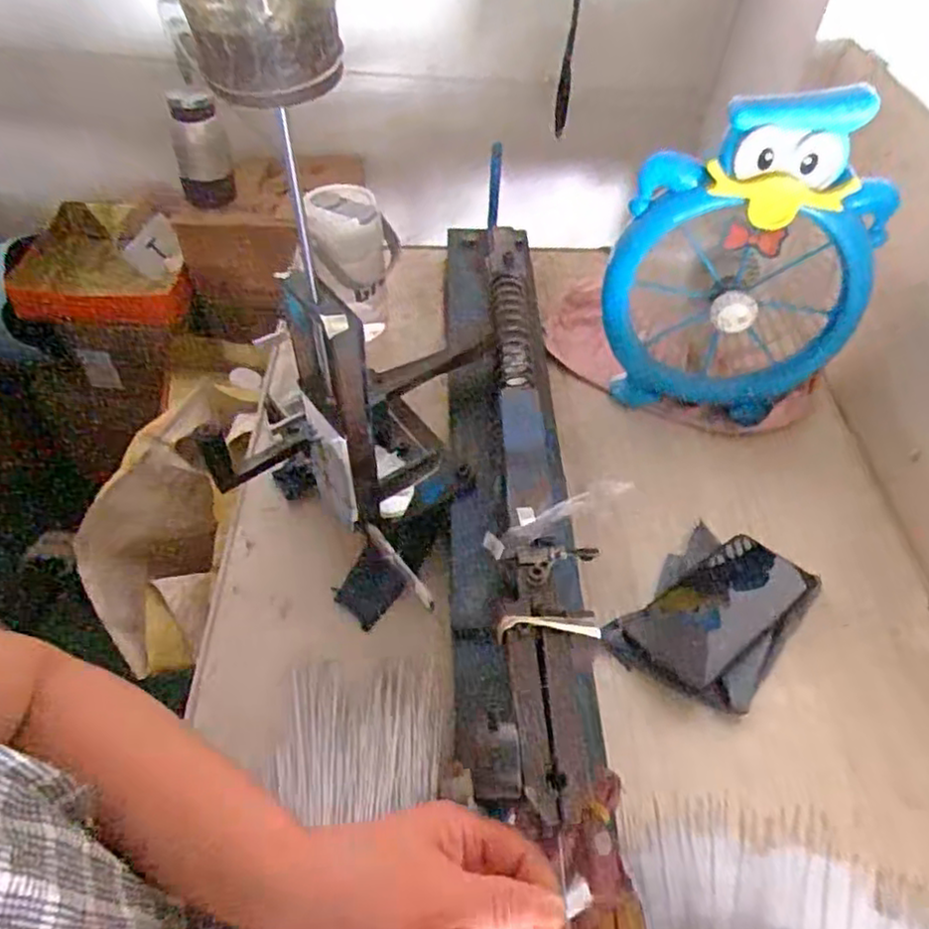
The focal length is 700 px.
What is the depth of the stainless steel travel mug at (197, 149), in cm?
108.9
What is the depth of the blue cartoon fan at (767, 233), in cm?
63.2
